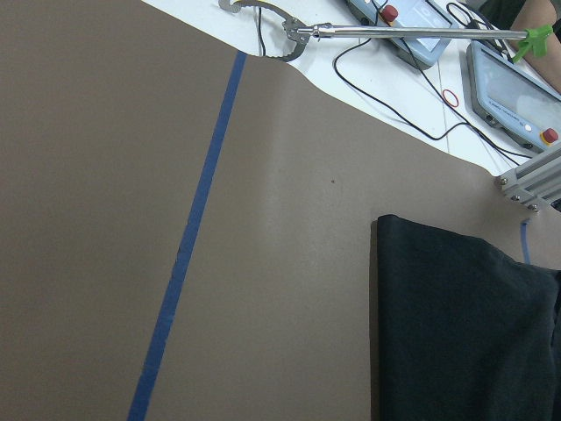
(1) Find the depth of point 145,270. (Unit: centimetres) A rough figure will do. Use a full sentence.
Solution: The estimated depth of point 145,270 from the camera is 28 cm.
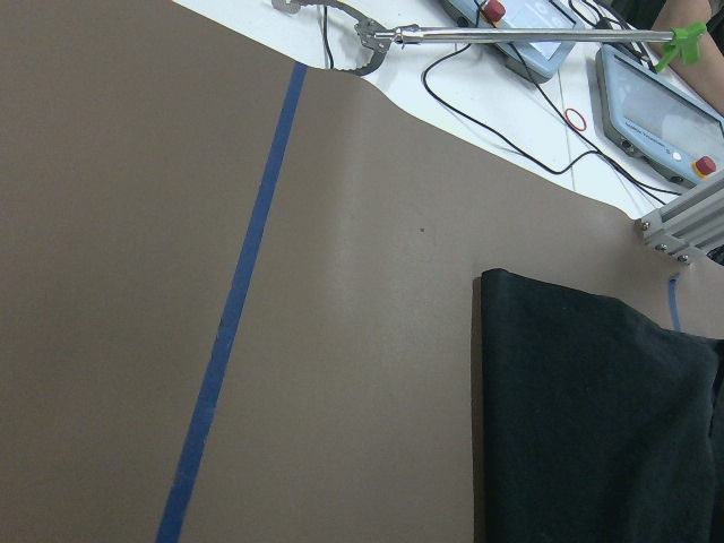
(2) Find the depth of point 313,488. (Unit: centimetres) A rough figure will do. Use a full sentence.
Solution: The estimated depth of point 313,488 from the camera is 28 cm.
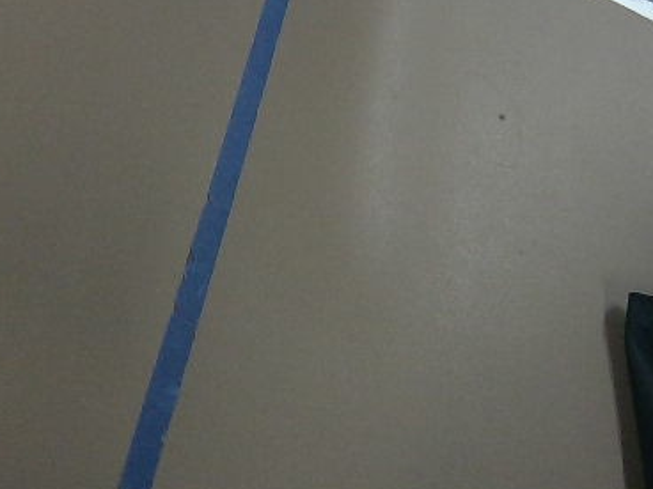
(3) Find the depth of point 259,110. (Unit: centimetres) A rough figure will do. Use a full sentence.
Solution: The estimated depth of point 259,110 from the camera is 34 cm.
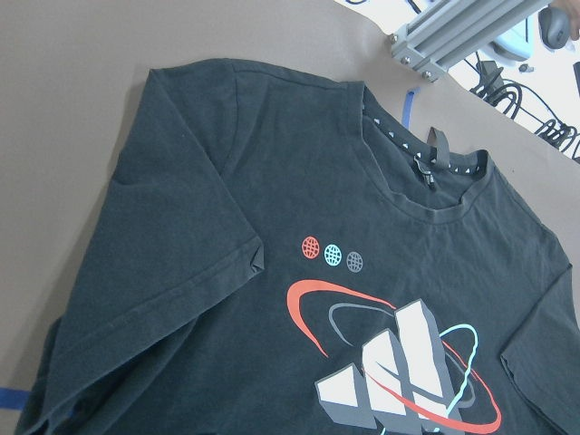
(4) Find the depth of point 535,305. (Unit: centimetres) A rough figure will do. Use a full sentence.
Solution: The estimated depth of point 535,305 from the camera is 47 cm.
